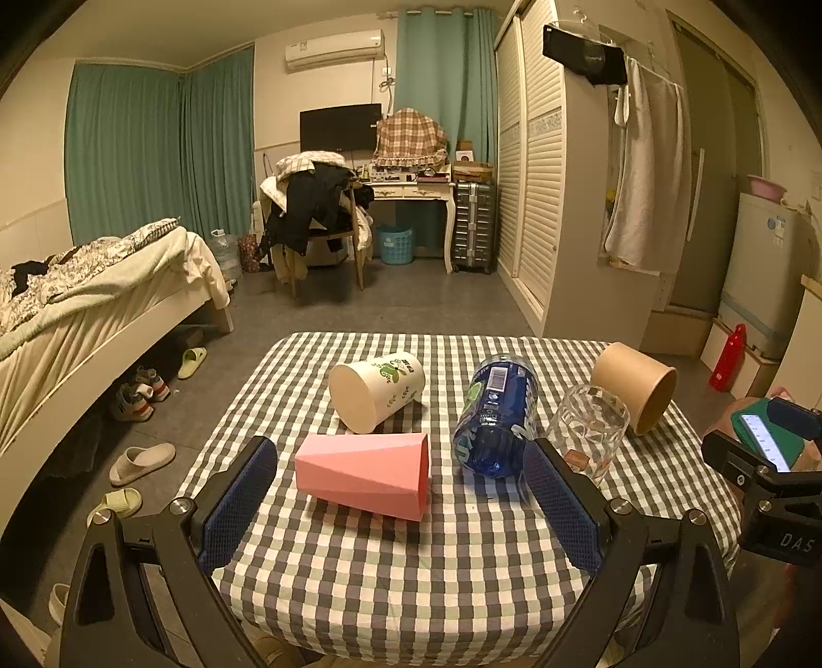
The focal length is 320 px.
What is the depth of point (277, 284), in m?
2.28
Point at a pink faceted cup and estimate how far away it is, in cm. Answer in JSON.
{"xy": [368, 472], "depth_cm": 20.4}
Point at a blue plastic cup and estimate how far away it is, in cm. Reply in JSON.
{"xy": [496, 419], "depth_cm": 23.2}
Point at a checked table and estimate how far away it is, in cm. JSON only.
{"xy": [411, 565], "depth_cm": 18.8}
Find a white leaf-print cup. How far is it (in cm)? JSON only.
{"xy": [374, 387], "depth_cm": 27.9}
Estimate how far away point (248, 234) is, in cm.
269.9
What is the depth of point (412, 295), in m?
2.05
